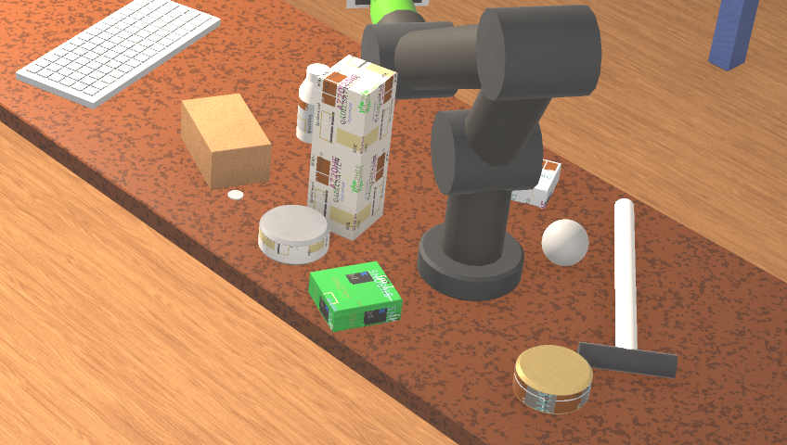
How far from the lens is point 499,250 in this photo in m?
2.09

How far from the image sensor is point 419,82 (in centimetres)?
212.6

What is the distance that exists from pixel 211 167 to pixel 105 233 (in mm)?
1083

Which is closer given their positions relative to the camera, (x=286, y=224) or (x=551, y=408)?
(x=551, y=408)

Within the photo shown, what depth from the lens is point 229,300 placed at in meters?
3.11

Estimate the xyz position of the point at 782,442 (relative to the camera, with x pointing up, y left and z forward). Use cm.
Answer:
(-23.8, -42.1, 191.9)

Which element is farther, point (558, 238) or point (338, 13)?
point (338, 13)

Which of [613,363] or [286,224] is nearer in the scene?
[613,363]

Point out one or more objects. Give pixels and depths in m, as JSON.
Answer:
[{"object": "keyboard", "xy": [118, 51], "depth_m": 2.455}]

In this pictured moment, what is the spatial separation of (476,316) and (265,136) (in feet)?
1.25

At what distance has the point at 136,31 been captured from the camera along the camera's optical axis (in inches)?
98.73

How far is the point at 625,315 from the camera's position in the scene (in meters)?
2.04

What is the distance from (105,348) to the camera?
2.97 m

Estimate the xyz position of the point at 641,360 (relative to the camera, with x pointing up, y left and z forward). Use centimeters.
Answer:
(-15.4, -27.7, 197.8)

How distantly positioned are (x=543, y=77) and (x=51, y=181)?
69.14 inches

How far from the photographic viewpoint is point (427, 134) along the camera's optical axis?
93.71 inches

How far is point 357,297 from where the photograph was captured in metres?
2.01

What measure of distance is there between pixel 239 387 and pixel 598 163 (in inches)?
40.69
